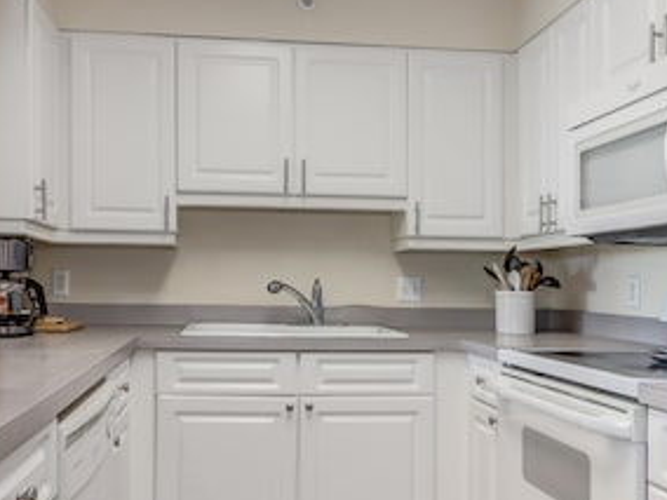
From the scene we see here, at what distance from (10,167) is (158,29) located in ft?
2.76

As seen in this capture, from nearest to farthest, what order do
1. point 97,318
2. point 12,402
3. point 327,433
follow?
point 12,402, point 327,433, point 97,318

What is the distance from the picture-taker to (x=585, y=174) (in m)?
2.25

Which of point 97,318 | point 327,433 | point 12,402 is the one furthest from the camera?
point 97,318

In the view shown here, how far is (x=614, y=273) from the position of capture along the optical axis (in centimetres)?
257

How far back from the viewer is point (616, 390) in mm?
1538

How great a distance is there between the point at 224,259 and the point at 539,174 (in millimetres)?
1348

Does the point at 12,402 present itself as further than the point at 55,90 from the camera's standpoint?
No

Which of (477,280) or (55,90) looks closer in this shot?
(55,90)

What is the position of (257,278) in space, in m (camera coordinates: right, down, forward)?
(-0.34, 0.13, 3.01)

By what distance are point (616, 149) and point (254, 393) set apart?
1.41 meters

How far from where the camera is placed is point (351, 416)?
7.99 ft

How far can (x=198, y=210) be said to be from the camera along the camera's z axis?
117 inches

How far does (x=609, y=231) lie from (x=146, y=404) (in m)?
1.61

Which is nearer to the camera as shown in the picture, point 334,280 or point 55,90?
point 55,90

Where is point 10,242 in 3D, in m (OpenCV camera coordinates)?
(-1.05, -0.02, 2.19)

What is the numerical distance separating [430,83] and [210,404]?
157 cm

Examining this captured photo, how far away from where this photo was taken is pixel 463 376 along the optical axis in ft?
8.19

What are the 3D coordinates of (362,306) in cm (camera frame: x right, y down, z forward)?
(13, 26, 305)

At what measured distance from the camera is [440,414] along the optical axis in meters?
2.49

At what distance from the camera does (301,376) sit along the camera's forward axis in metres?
2.42

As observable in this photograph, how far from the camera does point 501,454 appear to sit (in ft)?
7.02

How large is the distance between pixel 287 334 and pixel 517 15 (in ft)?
5.45
